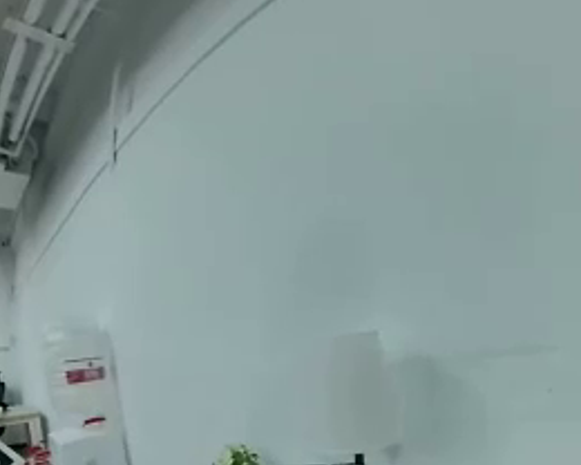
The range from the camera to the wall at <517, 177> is 49 centimetres.
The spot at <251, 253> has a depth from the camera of 88 centimetres.
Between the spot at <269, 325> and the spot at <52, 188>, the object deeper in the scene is the spot at <52, 188>.
